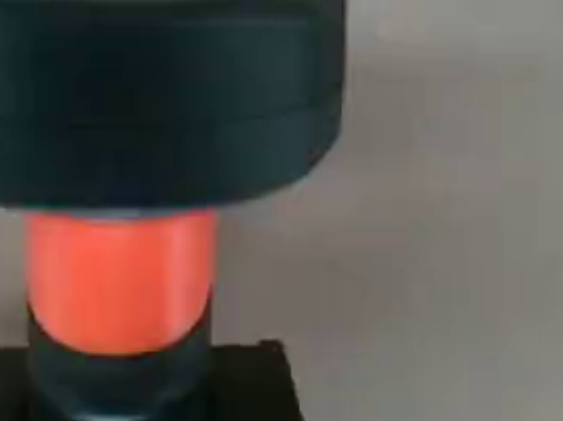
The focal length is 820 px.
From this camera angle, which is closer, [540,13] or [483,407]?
[540,13]

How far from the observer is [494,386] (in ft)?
0.803

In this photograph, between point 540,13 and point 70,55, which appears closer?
point 70,55

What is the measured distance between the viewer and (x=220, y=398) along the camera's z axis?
123 mm

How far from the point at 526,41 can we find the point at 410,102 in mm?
34

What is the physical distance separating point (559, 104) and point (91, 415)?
0.163 metres

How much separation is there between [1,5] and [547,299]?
0.198m

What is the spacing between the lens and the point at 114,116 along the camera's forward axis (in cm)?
7.7

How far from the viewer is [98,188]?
0.080 metres

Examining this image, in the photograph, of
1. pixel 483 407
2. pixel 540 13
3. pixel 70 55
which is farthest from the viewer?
pixel 483 407

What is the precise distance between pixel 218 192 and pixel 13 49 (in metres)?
0.025

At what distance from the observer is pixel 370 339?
0.781ft

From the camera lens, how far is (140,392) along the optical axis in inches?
4.21

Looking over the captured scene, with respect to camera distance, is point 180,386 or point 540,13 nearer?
point 180,386

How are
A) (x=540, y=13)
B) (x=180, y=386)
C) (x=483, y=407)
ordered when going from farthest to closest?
(x=483, y=407) → (x=540, y=13) → (x=180, y=386)

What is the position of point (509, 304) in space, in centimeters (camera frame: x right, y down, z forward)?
(6.2, 2.5, 23.9)

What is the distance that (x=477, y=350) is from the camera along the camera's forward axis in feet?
0.792

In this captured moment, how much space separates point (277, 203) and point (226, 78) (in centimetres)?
14.7

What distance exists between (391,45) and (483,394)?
0.103m

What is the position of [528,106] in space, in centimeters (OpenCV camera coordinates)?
(6.5, -2.8, 22.4)

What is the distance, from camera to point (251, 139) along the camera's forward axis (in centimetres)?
8.3

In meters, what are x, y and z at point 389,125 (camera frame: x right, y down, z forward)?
(0.028, -0.023, 0.222)

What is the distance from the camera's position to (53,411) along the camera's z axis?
0.110 metres
